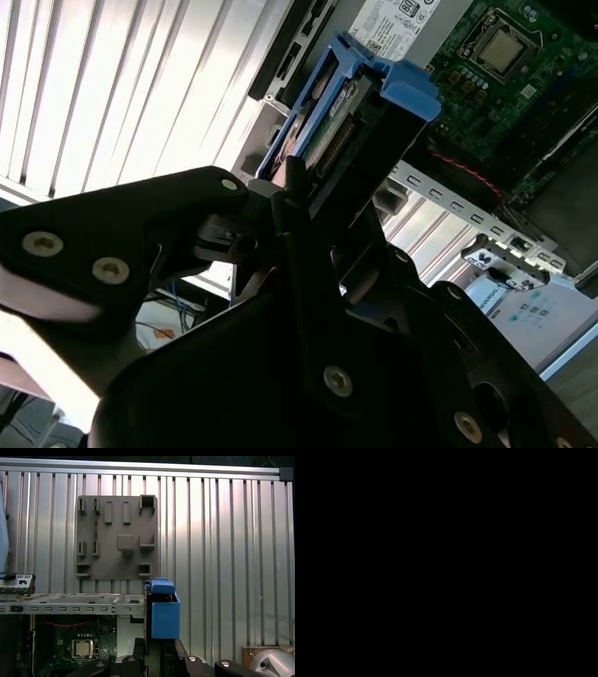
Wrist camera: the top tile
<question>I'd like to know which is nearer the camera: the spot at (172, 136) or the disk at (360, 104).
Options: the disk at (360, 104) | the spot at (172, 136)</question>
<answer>the disk at (360, 104)</answer>
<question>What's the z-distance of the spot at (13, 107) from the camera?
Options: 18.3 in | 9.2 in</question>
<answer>18.3 in</answer>
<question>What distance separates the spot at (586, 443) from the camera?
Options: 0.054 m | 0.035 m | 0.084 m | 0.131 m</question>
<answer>0.084 m</answer>
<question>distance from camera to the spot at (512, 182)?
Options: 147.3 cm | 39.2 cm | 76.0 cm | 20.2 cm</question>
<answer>39.2 cm</answer>
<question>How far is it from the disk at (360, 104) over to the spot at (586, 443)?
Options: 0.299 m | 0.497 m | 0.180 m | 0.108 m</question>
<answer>0.108 m</answer>
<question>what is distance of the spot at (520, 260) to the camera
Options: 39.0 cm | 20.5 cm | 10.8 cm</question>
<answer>39.0 cm</answer>
